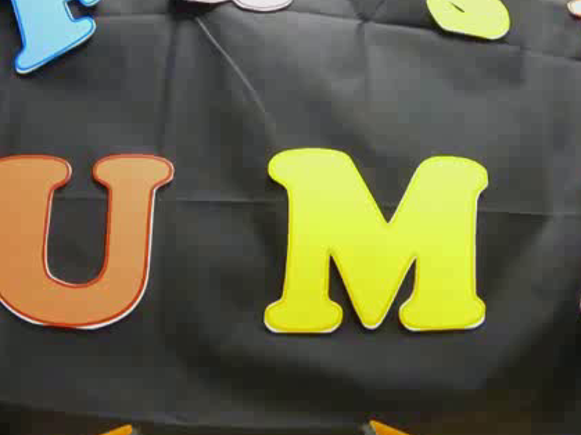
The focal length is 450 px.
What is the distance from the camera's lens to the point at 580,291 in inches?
19.51

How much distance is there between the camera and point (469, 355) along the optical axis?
0.468 metres

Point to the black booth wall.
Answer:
[265,93]

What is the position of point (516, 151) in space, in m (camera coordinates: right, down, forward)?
(0.285, -0.099, 0.505)

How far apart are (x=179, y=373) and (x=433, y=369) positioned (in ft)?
0.931

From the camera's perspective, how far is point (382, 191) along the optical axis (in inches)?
18.77

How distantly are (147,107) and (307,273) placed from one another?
27.1 centimetres

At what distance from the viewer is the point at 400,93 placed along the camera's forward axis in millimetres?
494

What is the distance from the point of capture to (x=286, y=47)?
0.486m

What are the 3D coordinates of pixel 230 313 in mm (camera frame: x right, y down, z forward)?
(-61, 113, 445)

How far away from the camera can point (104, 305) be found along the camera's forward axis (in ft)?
1.408

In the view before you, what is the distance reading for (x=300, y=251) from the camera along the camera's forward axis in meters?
0.459

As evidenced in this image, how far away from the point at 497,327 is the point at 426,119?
0.291 meters

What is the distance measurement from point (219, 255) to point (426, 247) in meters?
0.225

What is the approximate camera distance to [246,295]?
1.475 ft
